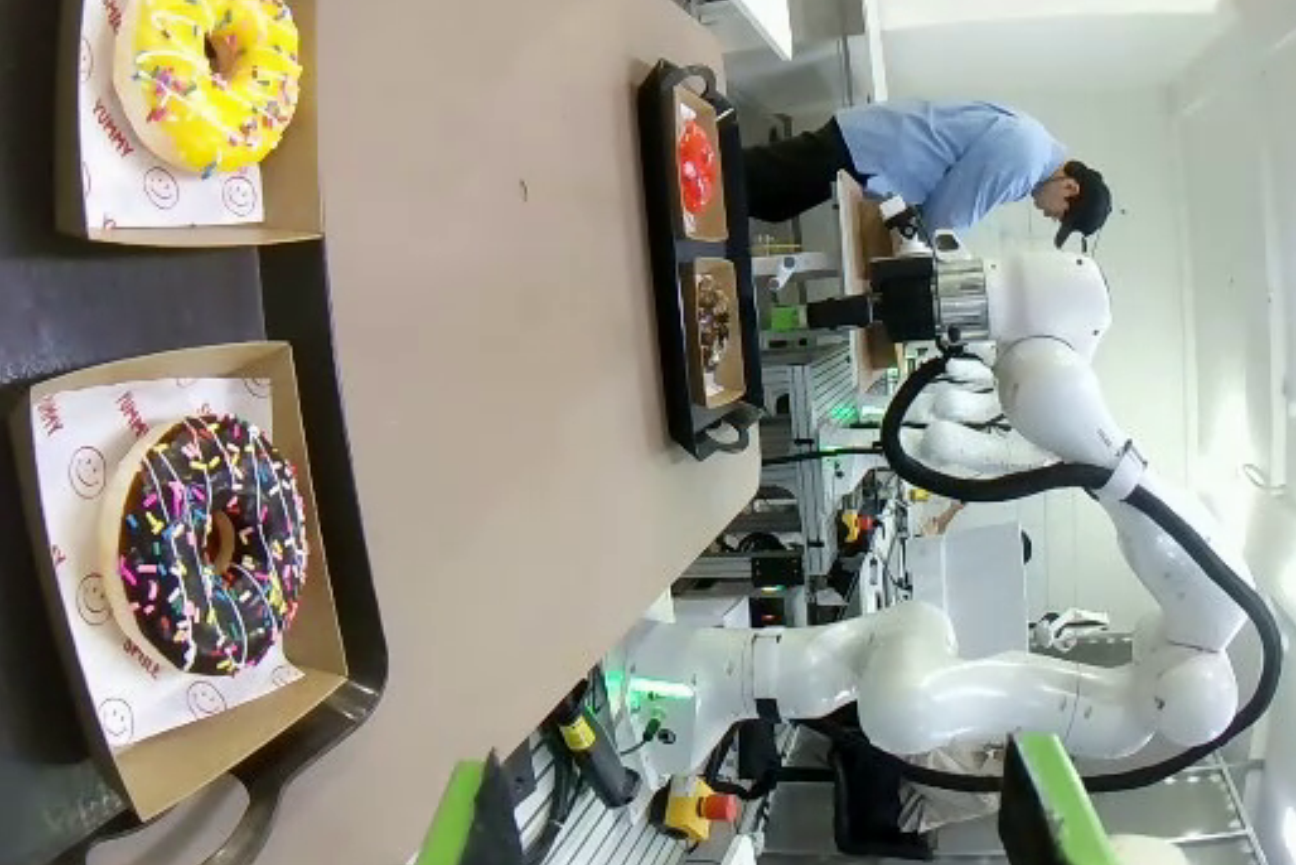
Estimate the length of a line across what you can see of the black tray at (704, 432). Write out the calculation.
Physical size ≈ 39.9 cm
Edges: (683, 69), (718, 449)
Size in pixels = sqrt((718 - 683)^2 + (449 - 69)^2) = 382 px
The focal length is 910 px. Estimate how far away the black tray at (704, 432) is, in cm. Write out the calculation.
Depth = focal length * physical size / size in pixels = 910 * 39.9 / 382 = 95.0 cm
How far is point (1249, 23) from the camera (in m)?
3.688
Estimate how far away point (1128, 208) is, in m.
4.678
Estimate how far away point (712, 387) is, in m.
0.902
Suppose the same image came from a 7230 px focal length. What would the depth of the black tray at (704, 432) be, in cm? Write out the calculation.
Depth = focal length * physical size / size in pixels = 7230 * 39.9 / 382 = 755.2 cm
